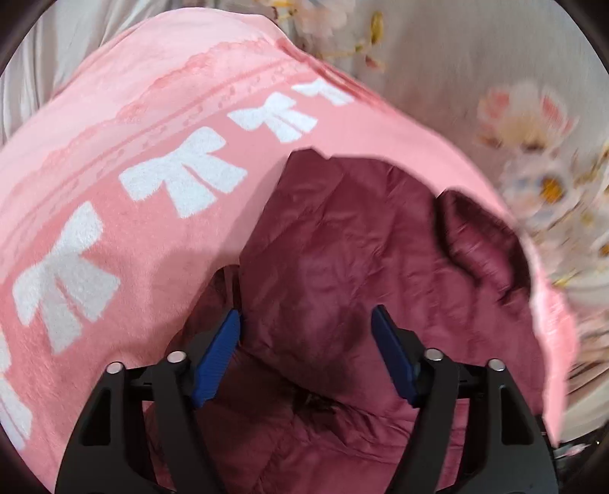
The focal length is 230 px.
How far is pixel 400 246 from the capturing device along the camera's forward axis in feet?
0.657

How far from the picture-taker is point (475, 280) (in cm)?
21.8

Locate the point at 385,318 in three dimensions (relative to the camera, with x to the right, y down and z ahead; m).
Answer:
(0.037, 0.033, 0.100)

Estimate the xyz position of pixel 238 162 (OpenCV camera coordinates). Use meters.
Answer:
(-0.064, -0.082, 0.214)

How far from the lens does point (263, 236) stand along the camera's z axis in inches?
5.90

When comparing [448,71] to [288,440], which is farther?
[448,71]

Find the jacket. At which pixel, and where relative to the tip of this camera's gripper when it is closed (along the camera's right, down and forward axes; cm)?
(342, 266), offset (2.6, -2.1, 2.4)

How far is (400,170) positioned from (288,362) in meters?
0.238

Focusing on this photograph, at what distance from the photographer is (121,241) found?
13.4 cm

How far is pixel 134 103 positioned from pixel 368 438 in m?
0.413

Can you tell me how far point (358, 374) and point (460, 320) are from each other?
134 mm

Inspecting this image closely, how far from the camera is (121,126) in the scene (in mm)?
186

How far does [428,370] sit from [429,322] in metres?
0.118

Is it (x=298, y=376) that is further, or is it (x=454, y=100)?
(x=454, y=100)

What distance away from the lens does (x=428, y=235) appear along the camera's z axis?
225 millimetres

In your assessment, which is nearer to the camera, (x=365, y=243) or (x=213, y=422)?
(x=213, y=422)

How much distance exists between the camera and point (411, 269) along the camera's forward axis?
0.188 m

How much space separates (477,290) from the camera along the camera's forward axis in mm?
214
